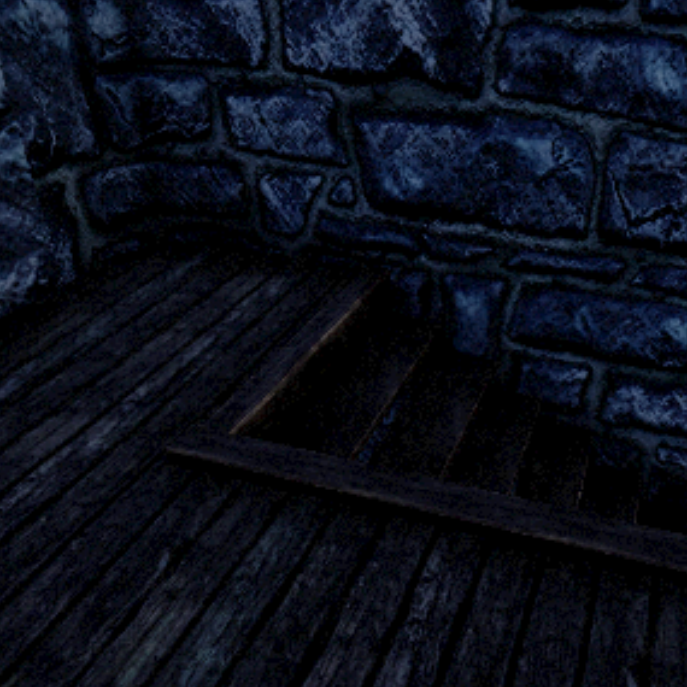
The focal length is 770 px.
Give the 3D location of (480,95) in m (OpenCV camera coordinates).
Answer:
(0.71, -1.23, 3.91)

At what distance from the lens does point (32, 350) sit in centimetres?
381

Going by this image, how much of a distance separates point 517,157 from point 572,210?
395 millimetres

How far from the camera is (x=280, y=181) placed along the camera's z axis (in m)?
4.58

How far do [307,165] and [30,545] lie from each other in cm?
259

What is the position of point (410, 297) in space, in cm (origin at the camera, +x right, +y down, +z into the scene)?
(42, -26, 457)

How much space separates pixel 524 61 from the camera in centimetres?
375

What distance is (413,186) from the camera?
4.26 m

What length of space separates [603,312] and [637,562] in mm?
2005

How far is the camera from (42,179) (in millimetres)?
4163

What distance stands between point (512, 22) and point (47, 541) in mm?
2987

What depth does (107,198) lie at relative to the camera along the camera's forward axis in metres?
4.62

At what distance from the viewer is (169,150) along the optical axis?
4697 millimetres

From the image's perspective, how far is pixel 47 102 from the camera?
4.12 m

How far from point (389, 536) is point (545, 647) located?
67cm

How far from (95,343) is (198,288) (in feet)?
2.33

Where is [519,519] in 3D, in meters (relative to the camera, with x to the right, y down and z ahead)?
(0.62, 0.61, 2.56)

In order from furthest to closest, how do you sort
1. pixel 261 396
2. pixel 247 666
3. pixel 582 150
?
pixel 582 150 > pixel 261 396 > pixel 247 666

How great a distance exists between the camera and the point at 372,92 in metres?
4.14

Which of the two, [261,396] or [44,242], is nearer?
[261,396]

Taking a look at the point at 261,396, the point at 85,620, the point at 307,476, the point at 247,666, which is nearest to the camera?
the point at 247,666

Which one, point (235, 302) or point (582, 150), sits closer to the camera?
point (582, 150)

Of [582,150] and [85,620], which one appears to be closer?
[85,620]
